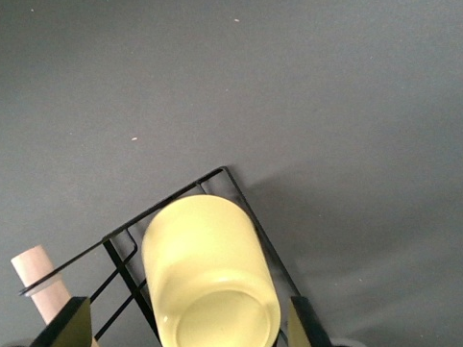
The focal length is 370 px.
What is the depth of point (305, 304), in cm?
14.4
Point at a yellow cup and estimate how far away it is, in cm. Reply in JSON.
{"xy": [213, 295], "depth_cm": 16.9}
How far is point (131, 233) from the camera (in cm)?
33.7
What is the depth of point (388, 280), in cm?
30.0
